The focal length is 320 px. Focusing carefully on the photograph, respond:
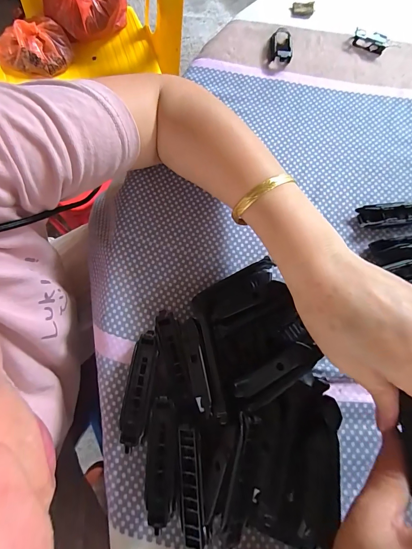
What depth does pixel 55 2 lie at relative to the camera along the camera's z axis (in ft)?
2.284

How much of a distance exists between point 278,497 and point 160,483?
0.078m

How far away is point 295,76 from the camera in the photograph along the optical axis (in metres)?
0.342

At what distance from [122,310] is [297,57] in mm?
349

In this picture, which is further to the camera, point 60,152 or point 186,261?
point 186,261

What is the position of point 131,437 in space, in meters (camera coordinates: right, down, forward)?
(-0.057, 0.110, 0.250)

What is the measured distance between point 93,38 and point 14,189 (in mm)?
923

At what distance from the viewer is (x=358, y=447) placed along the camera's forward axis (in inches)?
11.48

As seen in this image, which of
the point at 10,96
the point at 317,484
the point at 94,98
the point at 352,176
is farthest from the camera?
the point at 352,176

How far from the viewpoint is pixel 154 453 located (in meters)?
0.254

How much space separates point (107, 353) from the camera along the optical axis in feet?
0.927

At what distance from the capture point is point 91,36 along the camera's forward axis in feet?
2.573

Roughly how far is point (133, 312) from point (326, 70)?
34.9 cm

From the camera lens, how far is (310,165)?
0.333 metres

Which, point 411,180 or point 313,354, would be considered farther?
point 411,180

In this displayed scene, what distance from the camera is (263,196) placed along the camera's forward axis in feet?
0.743

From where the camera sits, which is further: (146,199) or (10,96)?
(146,199)

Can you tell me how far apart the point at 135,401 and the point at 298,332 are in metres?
0.138

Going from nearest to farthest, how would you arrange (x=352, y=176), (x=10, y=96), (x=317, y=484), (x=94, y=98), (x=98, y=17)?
(x=10, y=96) < (x=94, y=98) < (x=317, y=484) < (x=352, y=176) < (x=98, y=17)

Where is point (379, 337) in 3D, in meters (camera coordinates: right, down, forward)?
(0.091, 0.028, 0.195)

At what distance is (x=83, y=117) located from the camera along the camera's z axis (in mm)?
202

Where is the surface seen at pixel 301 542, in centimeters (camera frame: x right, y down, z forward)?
(5.6, 16.1, 24.9)

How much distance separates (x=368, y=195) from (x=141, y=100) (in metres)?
0.246
